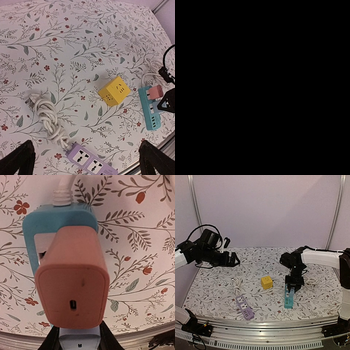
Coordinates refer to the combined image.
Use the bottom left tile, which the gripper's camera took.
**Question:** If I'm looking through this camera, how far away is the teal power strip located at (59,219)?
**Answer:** ~7.1cm

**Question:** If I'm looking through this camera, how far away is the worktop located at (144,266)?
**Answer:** ~13.2cm

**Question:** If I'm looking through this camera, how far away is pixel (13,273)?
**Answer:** ~13.1cm

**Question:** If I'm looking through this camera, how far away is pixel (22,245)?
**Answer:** ~11.2cm

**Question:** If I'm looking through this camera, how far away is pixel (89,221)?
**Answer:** ~7.2cm

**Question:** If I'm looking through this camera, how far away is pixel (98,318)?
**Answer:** ~5.7cm

